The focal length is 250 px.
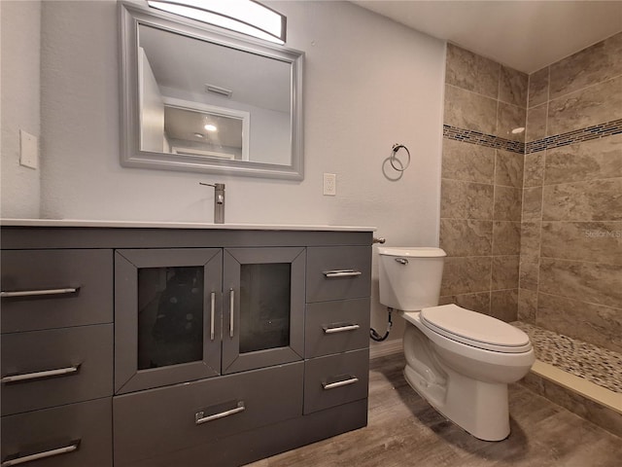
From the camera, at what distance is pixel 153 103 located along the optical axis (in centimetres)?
118

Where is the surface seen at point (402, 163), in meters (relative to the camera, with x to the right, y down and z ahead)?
(0.63, -0.48, 1.73)

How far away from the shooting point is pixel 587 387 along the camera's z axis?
1.25 m

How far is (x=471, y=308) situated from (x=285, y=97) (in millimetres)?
2004

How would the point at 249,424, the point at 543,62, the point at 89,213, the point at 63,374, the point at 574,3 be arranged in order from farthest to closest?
the point at 543,62 → the point at 574,3 → the point at 89,213 → the point at 249,424 → the point at 63,374

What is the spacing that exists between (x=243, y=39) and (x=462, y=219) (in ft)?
6.02

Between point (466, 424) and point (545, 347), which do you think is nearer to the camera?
point (466, 424)

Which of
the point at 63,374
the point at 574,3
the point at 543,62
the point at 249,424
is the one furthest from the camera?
the point at 543,62

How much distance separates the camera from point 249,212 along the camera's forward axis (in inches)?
53.5

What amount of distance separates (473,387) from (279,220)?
47.1 inches

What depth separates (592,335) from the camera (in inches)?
70.2

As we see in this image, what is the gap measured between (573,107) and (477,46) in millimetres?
873

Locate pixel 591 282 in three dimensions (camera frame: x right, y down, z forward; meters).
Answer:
(2.00, 0.35, 1.80)

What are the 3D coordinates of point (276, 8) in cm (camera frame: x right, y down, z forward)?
(-19, -121, 136)

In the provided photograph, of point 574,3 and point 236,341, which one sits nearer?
point 236,341

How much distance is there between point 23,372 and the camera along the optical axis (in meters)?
0.68

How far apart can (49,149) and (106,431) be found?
3.58 feet

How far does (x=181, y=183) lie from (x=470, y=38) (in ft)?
7.04

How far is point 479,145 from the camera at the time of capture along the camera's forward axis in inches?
76.5

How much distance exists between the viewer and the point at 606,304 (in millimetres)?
1727

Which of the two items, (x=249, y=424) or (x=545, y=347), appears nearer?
(x=249, y=424)

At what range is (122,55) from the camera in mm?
1109

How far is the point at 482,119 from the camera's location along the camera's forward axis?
1.95m
